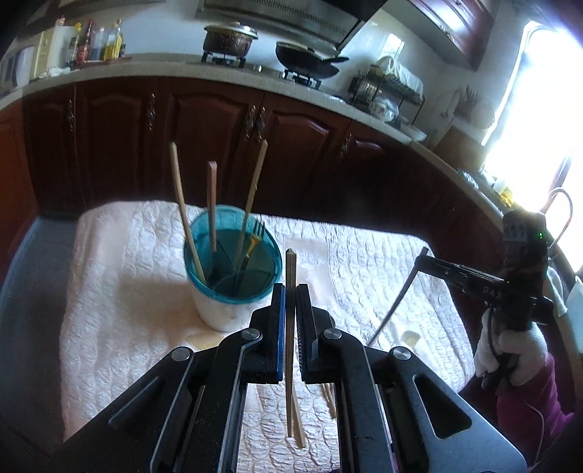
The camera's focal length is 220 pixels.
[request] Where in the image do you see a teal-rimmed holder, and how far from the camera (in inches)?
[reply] (233, 280), 10.7 inches
